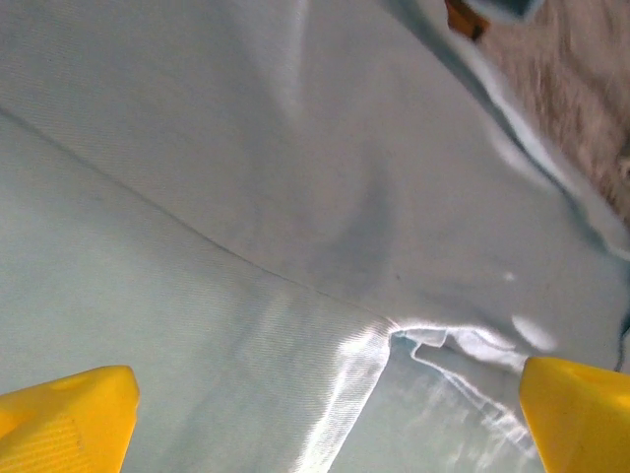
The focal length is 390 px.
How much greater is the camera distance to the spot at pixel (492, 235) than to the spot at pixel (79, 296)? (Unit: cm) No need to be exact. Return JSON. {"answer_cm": 15}
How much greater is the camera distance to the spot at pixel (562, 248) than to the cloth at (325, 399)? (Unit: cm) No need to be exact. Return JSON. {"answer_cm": 16}
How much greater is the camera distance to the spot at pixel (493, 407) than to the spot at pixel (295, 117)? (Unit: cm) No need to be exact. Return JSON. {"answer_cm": 11}
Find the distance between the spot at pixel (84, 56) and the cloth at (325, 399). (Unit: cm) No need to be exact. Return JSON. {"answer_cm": 22}
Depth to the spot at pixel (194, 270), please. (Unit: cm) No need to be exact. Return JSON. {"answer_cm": 21}
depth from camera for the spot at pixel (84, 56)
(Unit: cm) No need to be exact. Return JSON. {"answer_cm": 18}
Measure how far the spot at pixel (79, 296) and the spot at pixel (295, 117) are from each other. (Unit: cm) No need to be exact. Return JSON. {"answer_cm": 15}
